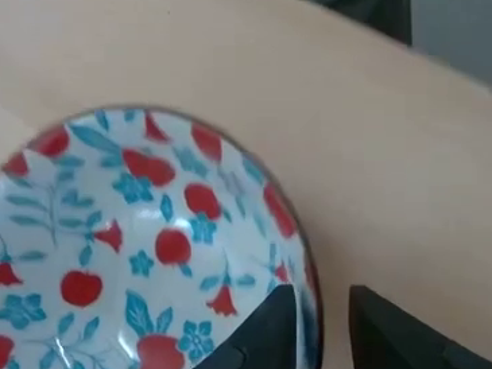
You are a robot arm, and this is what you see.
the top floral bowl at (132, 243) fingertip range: 0.075 m
